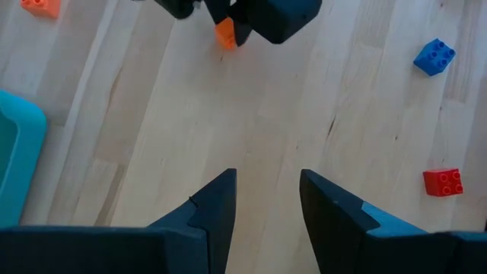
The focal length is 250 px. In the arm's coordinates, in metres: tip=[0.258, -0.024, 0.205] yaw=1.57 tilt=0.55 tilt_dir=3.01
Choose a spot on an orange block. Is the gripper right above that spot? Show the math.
Orange block: pixel (225, 34)
Going straight down, the gripper lands at: (241, 185)
Gap right in the picture ~ -0.023 m
Gap up in the picture ~ 0.187 m
Picture right, in the arm's axes = (cos(yaw), sin(yaw)) = (cos(1.57), sin(1.57)) = (0.001, 1.000)
Picture up, in the arm's axes = (-sin(yaw), cos(yaw)) = (-1.000, 0.001)
Move = gap right * picture right + gap up * picture up = -0.023 * (0.001, 1.000) + 0.187 * (-1.000, 0.001) = (-0.187, -0.023) m
Goal = tip + move = (0.258, -0.024) + (-0.187, -0.023) = (0.071, -0.047) m
Distance to move = sqrt((-0.187)**2 + (-0.023)**2) = 0.188 m
Lined up (within 0.02 m)? 0.188 >= 0.02, so no
